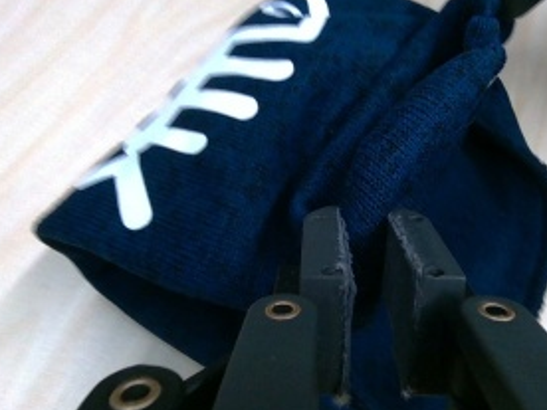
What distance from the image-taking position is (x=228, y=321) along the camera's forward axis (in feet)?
0.515

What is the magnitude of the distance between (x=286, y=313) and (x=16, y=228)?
167 mm

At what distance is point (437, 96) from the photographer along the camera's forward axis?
118mm

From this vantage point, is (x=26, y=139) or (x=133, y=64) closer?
(x=26, y=139)

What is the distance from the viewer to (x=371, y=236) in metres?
0.102

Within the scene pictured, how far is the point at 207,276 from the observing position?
0.120 meters

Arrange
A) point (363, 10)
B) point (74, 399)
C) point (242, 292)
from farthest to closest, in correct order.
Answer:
1. point (363, 10)
2. point (74, 399)
3. point (242, 292)

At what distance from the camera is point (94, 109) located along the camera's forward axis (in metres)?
0.230

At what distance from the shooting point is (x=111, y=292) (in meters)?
0.170

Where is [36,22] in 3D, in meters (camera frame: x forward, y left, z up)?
(0.256, 0.129, 0.100)

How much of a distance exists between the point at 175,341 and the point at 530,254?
0.163m

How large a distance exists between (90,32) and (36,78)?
4.1 centimetres

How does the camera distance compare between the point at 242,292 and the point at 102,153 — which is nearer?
the point at 242,292

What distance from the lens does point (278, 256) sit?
13.4 centimetres

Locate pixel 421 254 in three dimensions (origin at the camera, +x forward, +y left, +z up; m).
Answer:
(0.079, -0.028, -0.009)

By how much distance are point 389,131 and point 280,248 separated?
0.050 metres

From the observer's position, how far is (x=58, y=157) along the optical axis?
0.215m

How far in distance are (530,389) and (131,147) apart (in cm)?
14.2

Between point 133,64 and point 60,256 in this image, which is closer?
point 60,256

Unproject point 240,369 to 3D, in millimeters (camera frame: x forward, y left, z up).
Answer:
(58, 4, -22)

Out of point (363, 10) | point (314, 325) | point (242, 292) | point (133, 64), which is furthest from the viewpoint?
point (133, 64)

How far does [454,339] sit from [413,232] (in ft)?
0.084

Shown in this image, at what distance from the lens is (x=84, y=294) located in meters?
0.186
